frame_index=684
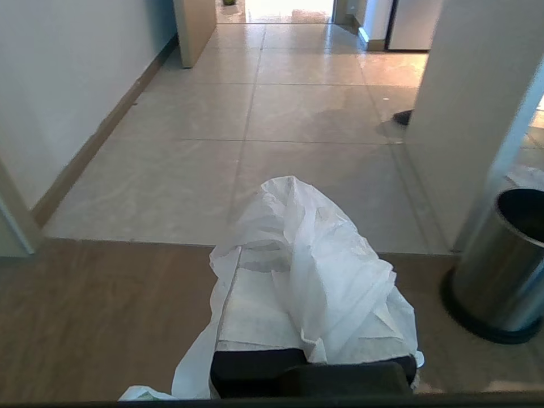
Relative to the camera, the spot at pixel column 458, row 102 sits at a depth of 109.3 cm.
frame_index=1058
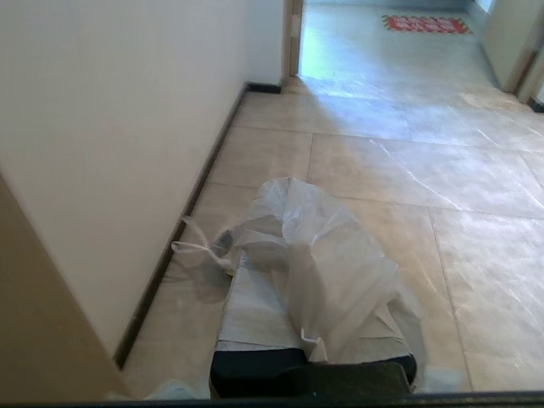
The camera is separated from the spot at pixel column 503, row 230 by 116.3 cm.
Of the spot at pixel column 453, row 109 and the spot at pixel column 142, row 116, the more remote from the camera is the spot at pixel column 453, row 109.
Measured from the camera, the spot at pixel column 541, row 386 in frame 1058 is 79.3 cm away.
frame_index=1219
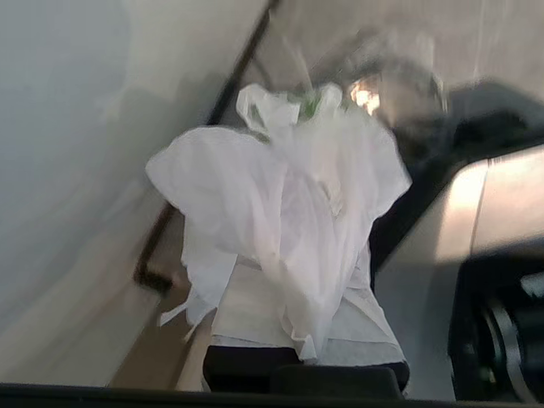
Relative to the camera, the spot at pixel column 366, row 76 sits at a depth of 52.8 cm.
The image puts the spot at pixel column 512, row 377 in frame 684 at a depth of 82.8 cm.
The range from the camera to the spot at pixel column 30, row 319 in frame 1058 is 29.0 cm.
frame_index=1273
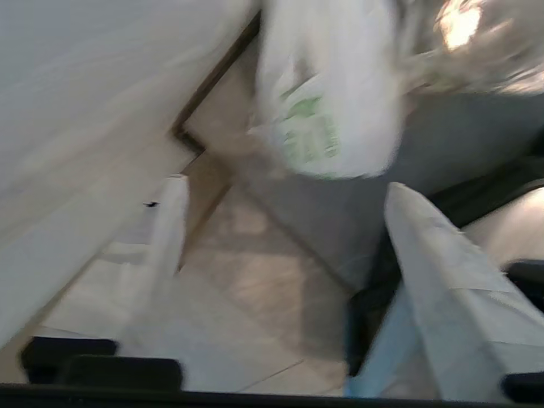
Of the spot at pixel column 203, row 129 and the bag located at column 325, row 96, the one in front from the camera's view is the bag located at column 325, row 96.
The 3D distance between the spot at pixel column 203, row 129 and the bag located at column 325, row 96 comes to 31.2 cm.
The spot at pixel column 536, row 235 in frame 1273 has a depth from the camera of 40.6 cm.
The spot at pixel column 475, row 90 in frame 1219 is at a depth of 60.1 cm.
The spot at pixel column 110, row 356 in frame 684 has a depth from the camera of 83.0 cm.
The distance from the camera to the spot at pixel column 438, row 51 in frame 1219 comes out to 58.8 cm.
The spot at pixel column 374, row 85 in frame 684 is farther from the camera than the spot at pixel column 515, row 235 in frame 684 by 127.8 cm.
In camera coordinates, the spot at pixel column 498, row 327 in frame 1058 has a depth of 90.9 cm.
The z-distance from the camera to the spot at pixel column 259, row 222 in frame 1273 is 76.3 cm.
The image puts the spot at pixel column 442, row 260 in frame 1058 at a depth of 106.3 cm.
